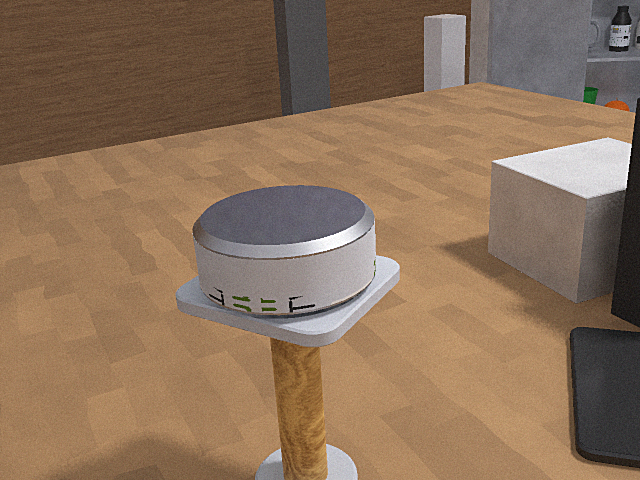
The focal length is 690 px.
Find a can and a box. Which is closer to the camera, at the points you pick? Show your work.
Can: at (285, 250), depth ≈ 28.5 cm
Box: at (561, 215), depth ≈ 55.1 cm
Depths: 28.5 < 55.1
Closer: can
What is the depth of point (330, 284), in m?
0.294
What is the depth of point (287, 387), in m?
0.349
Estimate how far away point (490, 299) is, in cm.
57.3
